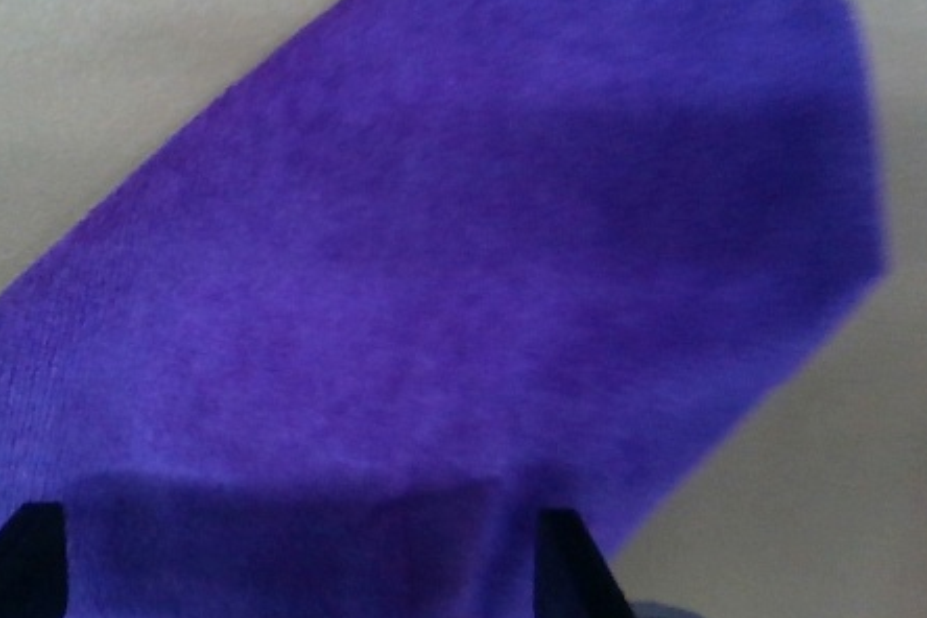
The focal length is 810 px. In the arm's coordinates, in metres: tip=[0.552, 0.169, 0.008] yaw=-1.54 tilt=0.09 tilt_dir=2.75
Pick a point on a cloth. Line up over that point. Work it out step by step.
Cloth: pixel (479, 259)
Going straight down, the gripper lands at: (309, 524)
Gap right in the image ≈ 0.034 m
Gap up in the image ≈ 0.055 m
Image right, in the arm's axes = (cos(yaw), sin(yaw)) = (cos(-1.54), sin(-1.54)) = (0.031, -1.000)
Image up, in the arm's axes = (-sin(yaw), cos(yaw)) = (1.000, 0.031)
Move = gap right × image right + gap up × image up = 0.034 × (0.031, -1.000) + 0.055 × (1.000, 0.031) = (0.056, -0.032) m
Goal = tip + move = (0.552, 0.169) + (0.056, -0.032) = (0.608, 0.137) m
Length of the move = √(0.056² + (-0.032)²) = 0.064 m
Lined up before the move (within 0.02 m)? 0.064 ≥ 0.02, so no
